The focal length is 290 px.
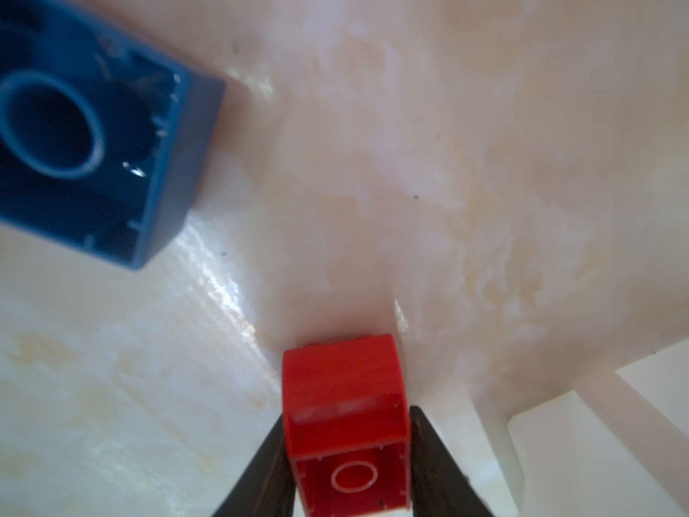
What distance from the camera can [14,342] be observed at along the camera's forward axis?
3.16 inches

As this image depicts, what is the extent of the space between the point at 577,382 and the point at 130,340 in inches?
5.82

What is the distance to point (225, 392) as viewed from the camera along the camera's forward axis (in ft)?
0.310

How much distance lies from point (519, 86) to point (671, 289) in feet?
0.292

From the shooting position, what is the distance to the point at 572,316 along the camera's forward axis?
0.095 metres

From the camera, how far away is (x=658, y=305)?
3.80 inches

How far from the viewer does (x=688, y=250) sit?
88 millimetres

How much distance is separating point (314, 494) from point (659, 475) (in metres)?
0.094

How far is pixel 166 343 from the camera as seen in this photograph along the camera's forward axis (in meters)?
0.085

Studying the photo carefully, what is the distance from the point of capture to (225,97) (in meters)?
0.061

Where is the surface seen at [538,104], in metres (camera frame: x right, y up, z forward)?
(0.046, 0.034, 0.067)

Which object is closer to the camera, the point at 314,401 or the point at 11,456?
the point at 314,401

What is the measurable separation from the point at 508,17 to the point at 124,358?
0.126 metres

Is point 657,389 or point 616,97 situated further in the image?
point 657,389

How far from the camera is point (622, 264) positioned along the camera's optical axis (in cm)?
8.8

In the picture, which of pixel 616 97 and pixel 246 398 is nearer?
pixel 616 97

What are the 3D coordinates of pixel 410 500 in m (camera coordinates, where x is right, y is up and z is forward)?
(0.019, -0.065, 0.083)
